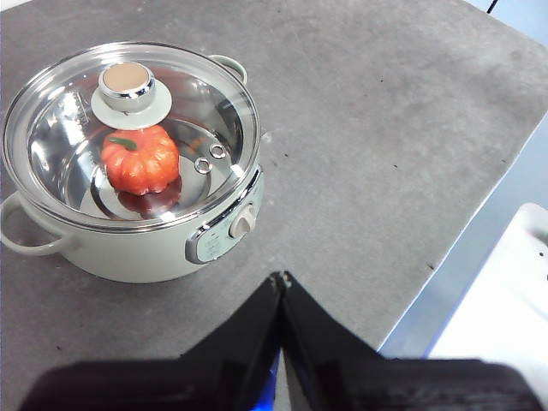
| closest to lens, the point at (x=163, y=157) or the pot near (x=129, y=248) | the pot near (x=129, y=248) |
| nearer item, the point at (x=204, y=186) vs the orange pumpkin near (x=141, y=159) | the orange pumpkin near (x=141, y=159) |
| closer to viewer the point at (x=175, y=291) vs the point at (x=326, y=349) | the point at (x=326, y=349) |
